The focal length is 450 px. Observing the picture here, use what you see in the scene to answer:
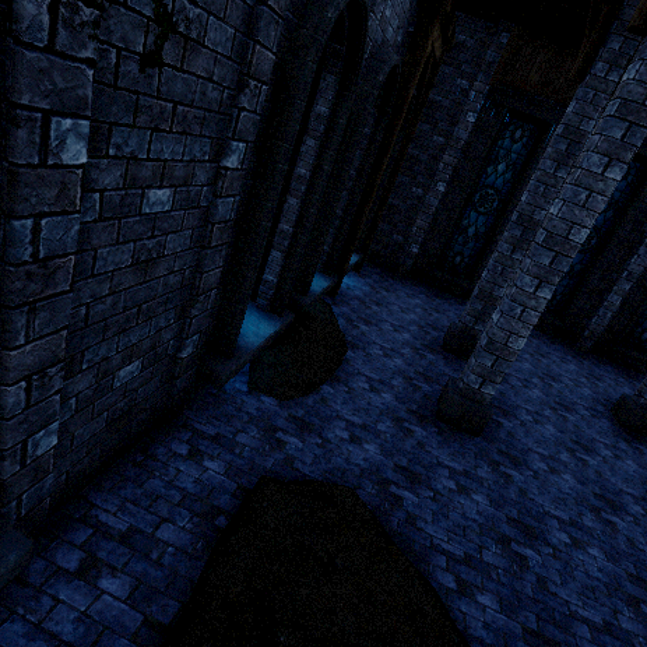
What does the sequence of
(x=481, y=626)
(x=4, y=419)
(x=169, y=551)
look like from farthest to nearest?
(x=481, y=626) → (x=169, y=551) → (x=4, y=419)

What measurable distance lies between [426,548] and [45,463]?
3617mm

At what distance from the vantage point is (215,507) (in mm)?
4163

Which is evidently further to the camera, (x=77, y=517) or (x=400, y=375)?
(x=400, y=375)

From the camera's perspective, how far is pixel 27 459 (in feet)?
9.50

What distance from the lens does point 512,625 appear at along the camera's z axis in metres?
4.06

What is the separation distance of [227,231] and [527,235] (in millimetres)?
6605

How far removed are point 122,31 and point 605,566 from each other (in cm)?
686

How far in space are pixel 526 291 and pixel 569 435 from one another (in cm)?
361

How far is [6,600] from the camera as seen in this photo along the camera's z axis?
2954 millimetres

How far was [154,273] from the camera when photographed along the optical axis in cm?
357

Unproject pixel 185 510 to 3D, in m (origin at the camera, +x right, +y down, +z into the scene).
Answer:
(-1.26, 1.72, 4.03)

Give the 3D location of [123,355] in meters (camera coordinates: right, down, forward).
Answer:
(-1.62, 0.27, 3.63)

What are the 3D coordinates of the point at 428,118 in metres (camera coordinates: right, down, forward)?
(2.99, -5.82, 12.96)

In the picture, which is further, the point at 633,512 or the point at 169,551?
the point at 633,512

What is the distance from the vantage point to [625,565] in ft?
17.6

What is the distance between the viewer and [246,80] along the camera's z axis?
3.60 meters

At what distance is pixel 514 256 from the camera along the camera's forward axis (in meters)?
8.90

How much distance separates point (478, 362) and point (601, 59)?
18.5 ft

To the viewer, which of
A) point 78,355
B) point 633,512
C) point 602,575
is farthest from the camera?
point 633,512

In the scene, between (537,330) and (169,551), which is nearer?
(169,551)

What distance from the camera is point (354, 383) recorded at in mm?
7173

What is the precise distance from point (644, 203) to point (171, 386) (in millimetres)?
13470
